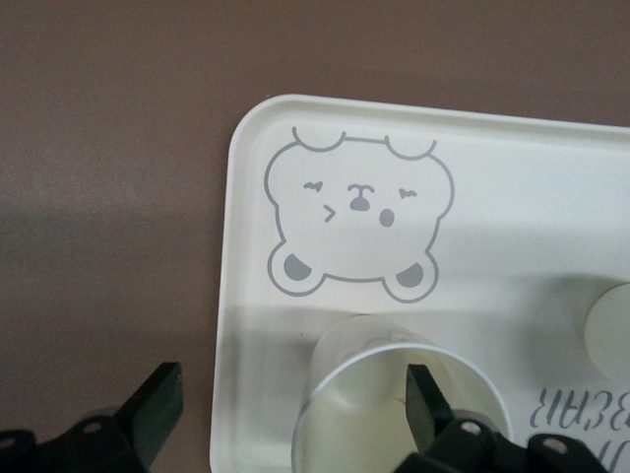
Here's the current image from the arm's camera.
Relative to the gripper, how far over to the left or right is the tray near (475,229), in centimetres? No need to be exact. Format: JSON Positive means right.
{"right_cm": 10}
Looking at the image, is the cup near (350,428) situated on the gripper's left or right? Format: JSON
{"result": "right"}
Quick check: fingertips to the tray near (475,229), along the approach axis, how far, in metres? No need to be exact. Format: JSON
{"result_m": 0.05}
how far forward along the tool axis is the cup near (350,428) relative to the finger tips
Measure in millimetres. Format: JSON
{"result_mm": 38}
